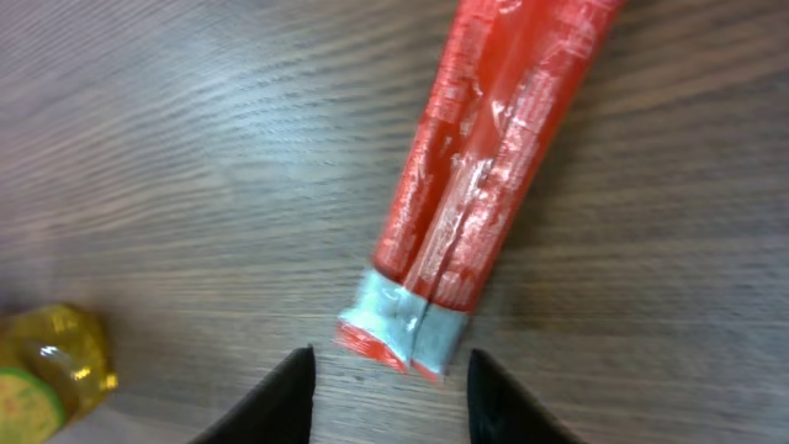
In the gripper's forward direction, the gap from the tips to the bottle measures 2.2 inches.
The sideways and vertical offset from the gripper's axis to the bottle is 5.7 inches to the left and 2.5 inches down.
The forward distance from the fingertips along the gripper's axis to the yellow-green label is 1.8 inches.
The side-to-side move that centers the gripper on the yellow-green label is 5.9 inches to the left.
